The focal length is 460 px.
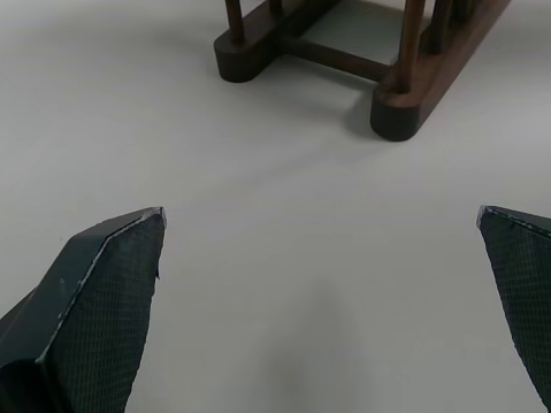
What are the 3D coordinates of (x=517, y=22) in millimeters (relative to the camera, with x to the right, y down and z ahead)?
(144, -110, 261)

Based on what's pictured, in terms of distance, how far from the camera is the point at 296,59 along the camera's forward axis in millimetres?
257

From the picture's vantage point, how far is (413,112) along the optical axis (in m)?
0.198

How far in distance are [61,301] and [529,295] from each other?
7.9cm

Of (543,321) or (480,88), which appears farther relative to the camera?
(480,88)

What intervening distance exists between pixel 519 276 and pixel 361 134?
135 mm

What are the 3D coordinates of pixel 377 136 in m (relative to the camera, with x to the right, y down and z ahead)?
(0.048, -0.033, 0.211)

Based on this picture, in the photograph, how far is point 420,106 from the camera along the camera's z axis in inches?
7.85

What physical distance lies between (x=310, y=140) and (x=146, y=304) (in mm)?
138

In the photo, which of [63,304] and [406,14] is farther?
[406,14]

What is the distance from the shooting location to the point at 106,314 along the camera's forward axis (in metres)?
0.072

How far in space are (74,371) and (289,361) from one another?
0.091 m

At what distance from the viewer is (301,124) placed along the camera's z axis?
0.725ft

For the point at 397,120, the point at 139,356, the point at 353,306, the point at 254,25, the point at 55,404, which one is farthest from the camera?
the point at 254,25

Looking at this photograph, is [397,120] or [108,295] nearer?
[108,295]

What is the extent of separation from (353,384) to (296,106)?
141mm

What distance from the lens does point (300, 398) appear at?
0.135 meters

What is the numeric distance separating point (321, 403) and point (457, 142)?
0.431ft

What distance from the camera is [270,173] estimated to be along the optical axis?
202 mm

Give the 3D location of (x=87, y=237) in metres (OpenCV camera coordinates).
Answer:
(-0.031, 0.005, 0.077)

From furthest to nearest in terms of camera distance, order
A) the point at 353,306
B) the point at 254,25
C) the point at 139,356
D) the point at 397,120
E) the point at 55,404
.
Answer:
1. the point at 254,25
2. the point at 397,120
3. the point at 353,306
4. the point at 139,356
5. the point at 55,404

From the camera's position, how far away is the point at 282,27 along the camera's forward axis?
256 millimetres

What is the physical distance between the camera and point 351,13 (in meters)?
0.284
